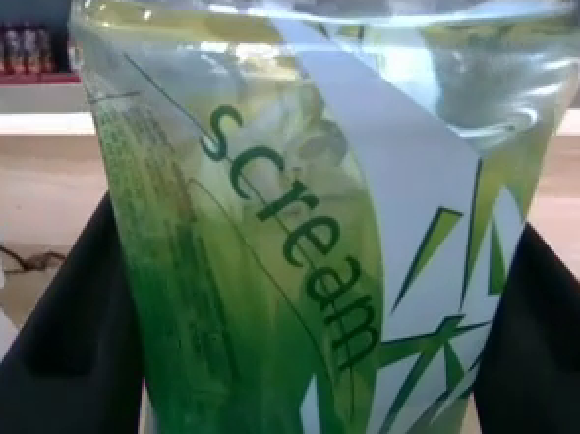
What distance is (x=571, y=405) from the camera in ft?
0.26

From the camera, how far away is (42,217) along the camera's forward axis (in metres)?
0.71

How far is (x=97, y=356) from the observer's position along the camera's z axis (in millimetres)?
83

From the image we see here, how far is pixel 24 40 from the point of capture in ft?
7.33

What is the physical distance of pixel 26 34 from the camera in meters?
2.23

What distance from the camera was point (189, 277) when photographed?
0.264 ft

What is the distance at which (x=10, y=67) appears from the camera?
2257 millimetres

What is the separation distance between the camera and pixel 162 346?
8.9 centimetres

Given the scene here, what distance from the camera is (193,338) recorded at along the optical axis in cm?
8.5
